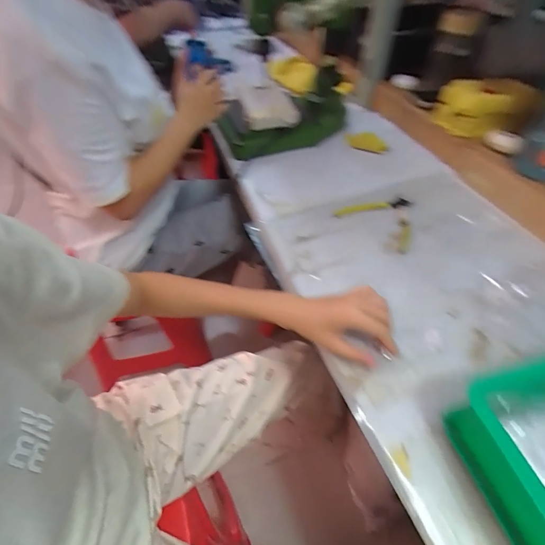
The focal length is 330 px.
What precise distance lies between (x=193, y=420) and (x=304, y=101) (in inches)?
28.18

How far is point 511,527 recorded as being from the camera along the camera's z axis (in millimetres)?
283

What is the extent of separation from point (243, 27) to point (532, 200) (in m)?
1.282

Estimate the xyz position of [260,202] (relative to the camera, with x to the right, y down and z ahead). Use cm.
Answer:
(-2.3, -12.9, 60.0)

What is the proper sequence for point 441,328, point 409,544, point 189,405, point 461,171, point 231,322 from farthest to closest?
point 231,322 > point 409,544 > point 461,171 > point 189,405 > point 441,328

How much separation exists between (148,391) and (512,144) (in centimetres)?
77.1

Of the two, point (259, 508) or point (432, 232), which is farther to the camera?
point (259, 508)

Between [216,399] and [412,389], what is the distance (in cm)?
33.2

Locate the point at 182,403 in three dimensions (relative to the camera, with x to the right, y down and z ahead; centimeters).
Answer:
(-14.9, 21.7, 53.6)

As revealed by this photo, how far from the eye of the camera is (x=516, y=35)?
2.578ft

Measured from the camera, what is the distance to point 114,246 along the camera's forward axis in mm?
663

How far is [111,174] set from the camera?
0.486 metres

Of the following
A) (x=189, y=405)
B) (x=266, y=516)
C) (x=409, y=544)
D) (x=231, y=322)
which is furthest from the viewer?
(x=231, y=322)

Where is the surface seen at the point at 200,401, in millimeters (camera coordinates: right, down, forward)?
(-122, 220, 553)

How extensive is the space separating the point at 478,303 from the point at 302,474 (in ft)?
2.579

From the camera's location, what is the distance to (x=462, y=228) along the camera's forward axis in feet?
1.796

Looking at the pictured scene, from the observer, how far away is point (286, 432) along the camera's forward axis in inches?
40.28

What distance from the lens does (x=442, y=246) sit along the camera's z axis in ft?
1.701

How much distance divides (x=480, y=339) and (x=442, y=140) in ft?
1.569

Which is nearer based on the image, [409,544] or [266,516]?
[409,544]

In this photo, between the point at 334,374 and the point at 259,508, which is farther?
the point at 259,508

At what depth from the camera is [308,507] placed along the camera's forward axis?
926mm

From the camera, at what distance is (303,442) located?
1.007 meters
